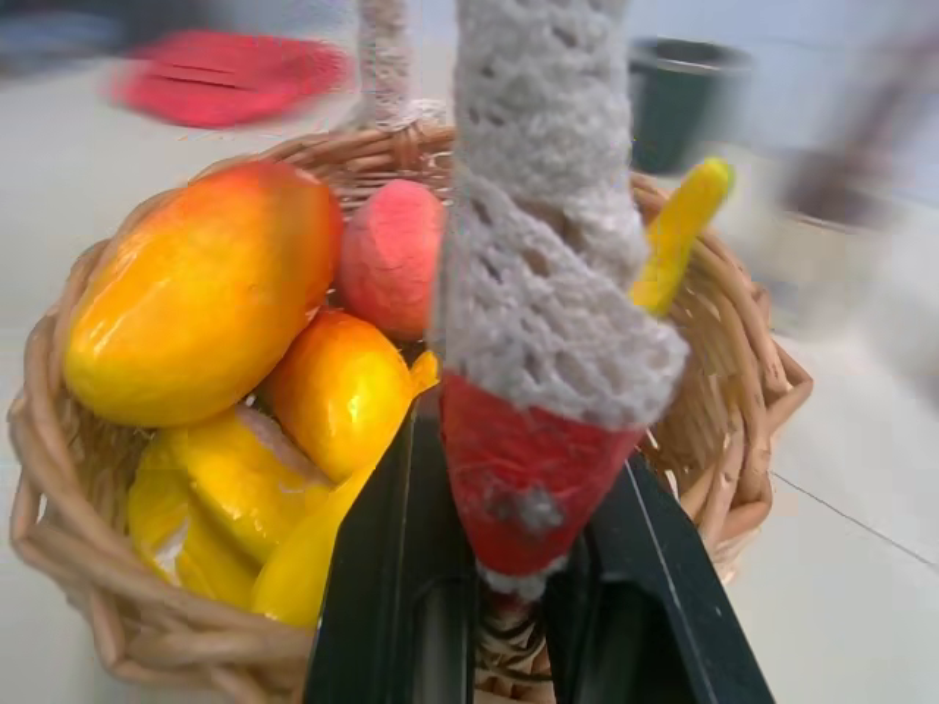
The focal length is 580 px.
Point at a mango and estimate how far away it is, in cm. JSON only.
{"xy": [198, 308], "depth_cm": 14.9}
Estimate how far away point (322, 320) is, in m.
0.195
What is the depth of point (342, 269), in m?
0.208
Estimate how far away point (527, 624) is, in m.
0.070
